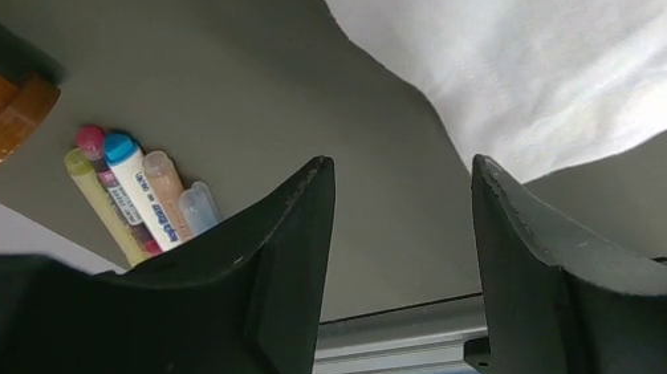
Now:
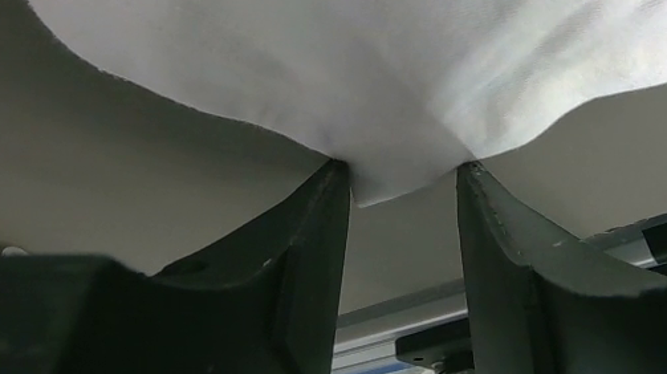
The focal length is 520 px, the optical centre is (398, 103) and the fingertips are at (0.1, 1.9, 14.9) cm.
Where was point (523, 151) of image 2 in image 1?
[622, 159]
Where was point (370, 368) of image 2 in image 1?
[431, 372]
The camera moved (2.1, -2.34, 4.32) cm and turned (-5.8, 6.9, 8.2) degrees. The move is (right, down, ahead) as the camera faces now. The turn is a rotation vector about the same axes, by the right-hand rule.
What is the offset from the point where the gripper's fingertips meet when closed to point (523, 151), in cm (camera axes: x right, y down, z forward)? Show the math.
Match in image 1: (622, 159)
Lens distortion: small
With the camera's turn undone = (622, 159) rotated by (5.8, -6.9, -8.2) degrees = (552, 78)
Disparity in y = 78 - 151 = -73 px
Pixels from centre = 78 - 103 = -25 px
Depth = (focal length * move down - pixels from centre * move ahead) / disparity = (520 * (-2.34) - (-25) * 4.32) / (-73) = (-1216.8 - (-108)) / (-73) = -1108.8 / (-73) = 15.2 cm
Right of the camera = (x - centre x) * depth / focal length = (523 - 398) * 15.2 / 520 = 3.7 cm
Down from the camera = (y - centre y) * depth / focal length = (151 - 103) * 15.2 / 520 = 1.4 cm
Offset = (right, down, depth) - fingertips = (3.7, 1.4, 15.2) - (0.1, 1.9, 14.9) = (3.6, -0.5, 0.3) cm
Between the fingers? maybe
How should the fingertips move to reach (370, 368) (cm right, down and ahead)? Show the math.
Match in image 1: (431, 372)
Lens distortion: small
With the camera's turn undone = (431, 372) rotated by (5.8, -6.9, -8.2) degrees = (401, 305)
Disparity in y = 305 - 368 = -63 px
Pixels from centre = 305 - 103 = 202 px
Depth = (focal length * move down - pixels from centre * move ahead) / disparity = (520 * (-2.34) - 202 * 4.32) / (-63) = (-1216.8 - 872.64) / (-63) = -2089.44 / (-63) = 33.2 cm
Right of the camera: about -1.8 cm
Down from the camera: about 17.1 cm
Offset = (right, down, depth) - fingertips = (-1.8, 17.1, 33.2) - (0.1, 1.9, 14.9) = (-1.9, 15.2, 18.3) cm
Between the fingers? no
